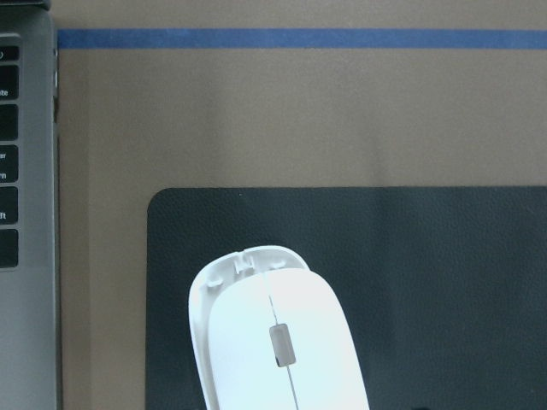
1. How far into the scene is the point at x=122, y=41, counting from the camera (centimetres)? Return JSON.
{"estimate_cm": 19.0}
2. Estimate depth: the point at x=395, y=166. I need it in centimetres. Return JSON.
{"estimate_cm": 19.0}
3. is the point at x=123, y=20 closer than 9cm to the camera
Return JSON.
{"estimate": false}
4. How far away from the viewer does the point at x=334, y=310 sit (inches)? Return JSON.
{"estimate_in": 6.1}
